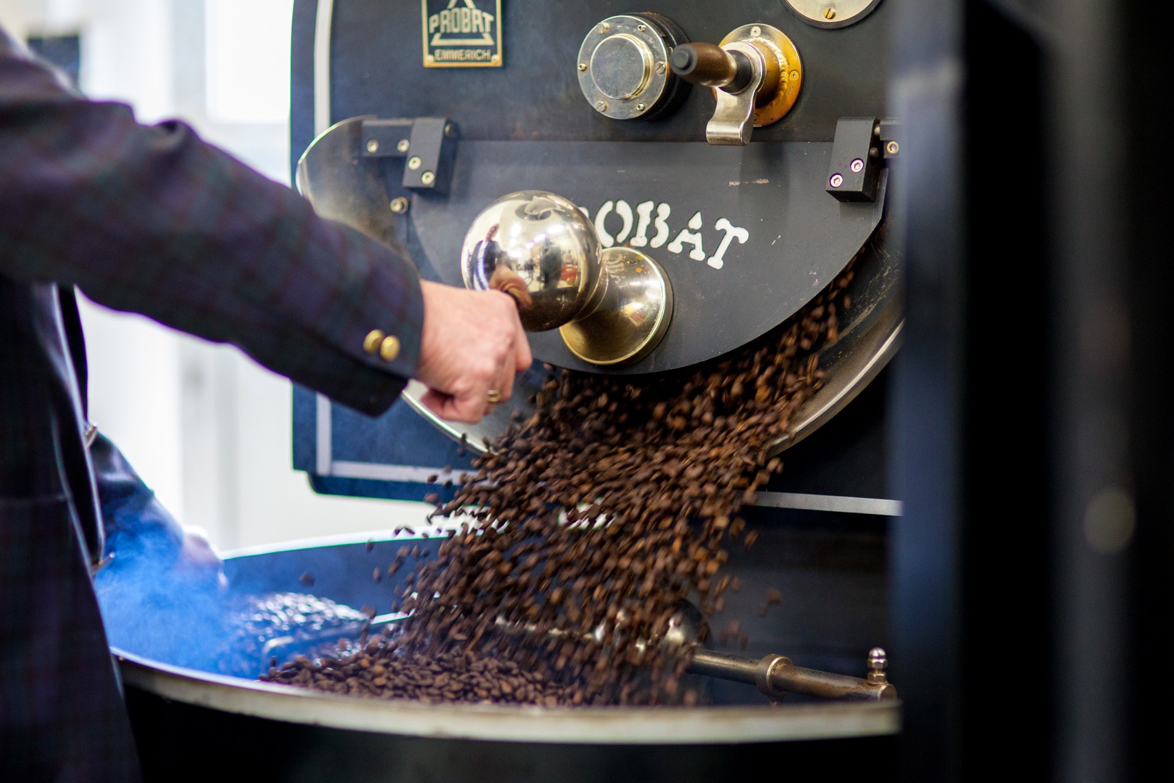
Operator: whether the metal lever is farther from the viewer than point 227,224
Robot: Yes.
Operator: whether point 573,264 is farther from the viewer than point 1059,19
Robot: Yes.
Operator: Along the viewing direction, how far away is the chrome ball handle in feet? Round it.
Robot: Roughly 5 ft from the viewpoint.
